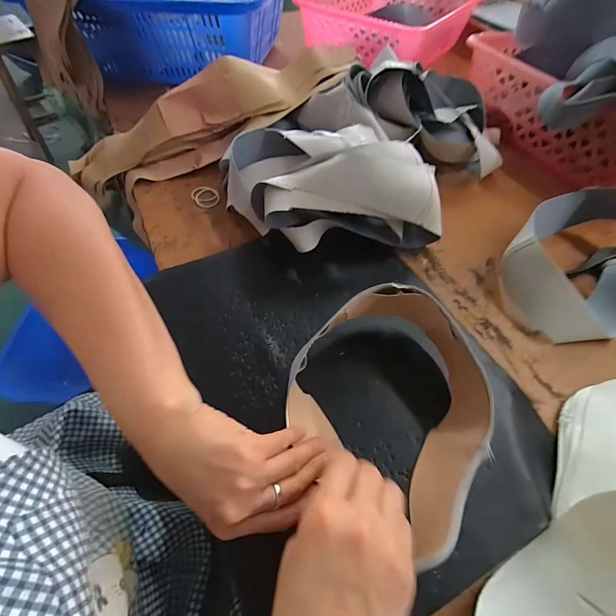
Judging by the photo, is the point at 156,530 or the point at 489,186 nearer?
the point at 156,530

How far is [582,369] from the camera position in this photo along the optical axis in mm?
369

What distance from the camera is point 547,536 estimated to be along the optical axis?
27.5 cm

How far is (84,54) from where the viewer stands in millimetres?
637

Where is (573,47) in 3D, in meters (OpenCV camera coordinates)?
(0.414, -0.407, 0.512)

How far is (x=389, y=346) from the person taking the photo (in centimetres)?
36.3

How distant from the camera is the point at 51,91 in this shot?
2.691 feet

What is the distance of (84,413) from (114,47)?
72.4 centimetres

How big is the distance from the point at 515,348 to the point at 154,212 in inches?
20.92

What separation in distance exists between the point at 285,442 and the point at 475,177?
1.730ft

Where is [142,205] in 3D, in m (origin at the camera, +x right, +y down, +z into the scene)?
(-0.261, -0.162, 0.519)

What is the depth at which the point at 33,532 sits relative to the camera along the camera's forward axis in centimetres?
17.3

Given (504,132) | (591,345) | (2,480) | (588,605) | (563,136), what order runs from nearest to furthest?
(2,480) → (588,605) → (591,345) → (563,136) → (504,132)

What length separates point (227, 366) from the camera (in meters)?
0.351

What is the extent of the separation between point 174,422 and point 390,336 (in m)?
0.240

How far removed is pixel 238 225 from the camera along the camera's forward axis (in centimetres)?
48.0

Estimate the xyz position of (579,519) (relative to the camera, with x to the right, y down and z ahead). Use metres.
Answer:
(0.219, 0.171, 0.266)

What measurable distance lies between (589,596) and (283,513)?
241mm

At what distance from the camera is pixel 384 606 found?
6.98 inches

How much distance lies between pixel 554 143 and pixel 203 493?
0.691m

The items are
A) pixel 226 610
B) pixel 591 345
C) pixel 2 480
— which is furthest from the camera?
pixel 591 345

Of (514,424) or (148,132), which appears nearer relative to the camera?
(514,424)

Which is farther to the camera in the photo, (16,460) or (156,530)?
(156,530)
